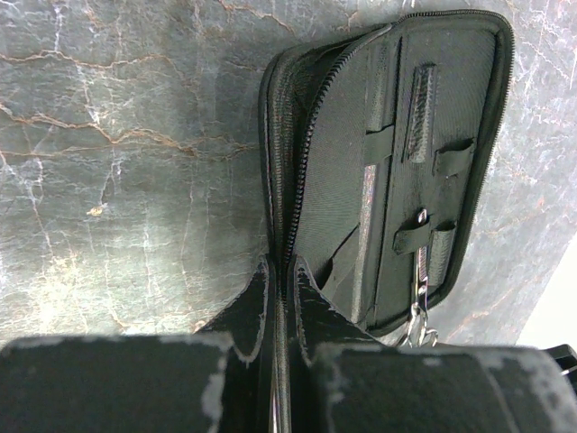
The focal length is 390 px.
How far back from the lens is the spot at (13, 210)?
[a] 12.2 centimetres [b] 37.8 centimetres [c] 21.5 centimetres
[a] 12.2 centimetres
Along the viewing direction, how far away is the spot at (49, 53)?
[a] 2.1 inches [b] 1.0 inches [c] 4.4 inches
[c] 4.4 inches
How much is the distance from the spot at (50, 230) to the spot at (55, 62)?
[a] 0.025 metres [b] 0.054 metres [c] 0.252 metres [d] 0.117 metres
[b] 0.054 metres
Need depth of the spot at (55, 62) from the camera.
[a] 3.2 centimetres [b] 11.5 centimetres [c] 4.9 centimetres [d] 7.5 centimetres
[b] 11.5 centimetres
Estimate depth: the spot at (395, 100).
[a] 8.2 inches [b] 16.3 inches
[a] 8.2 inches
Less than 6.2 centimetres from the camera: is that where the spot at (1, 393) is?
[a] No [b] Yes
[b] Yes
